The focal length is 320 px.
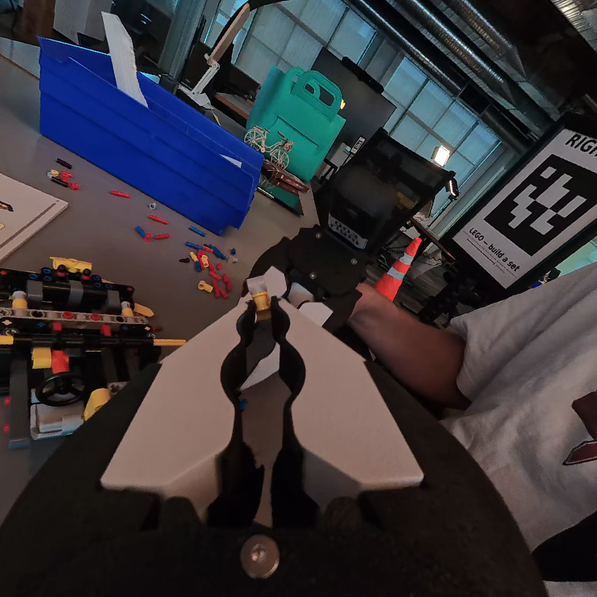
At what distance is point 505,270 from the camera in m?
0.694

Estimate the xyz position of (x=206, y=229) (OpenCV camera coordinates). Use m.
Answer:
(-0.142, -0.098, 0.488)

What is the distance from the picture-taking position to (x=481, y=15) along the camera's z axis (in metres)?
4.655

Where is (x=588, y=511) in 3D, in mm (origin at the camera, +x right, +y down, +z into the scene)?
(202, 153, 233)

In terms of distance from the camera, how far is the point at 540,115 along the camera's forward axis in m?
5.630

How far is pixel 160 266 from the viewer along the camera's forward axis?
343mm

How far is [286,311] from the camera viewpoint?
0.395 ft

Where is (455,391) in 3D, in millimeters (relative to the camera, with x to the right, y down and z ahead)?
(206, 129, 443)

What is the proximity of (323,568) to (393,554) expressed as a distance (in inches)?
0.44

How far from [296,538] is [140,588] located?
24mm

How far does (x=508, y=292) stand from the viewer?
67.3cm

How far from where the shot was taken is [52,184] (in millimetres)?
346

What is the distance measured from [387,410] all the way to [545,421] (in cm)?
27.9

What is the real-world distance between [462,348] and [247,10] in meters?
1.446

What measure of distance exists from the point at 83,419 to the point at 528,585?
0.156 meters

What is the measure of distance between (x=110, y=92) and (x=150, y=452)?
0.468m

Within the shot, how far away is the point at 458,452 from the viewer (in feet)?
0.232

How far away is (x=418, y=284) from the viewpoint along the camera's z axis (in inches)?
182.88
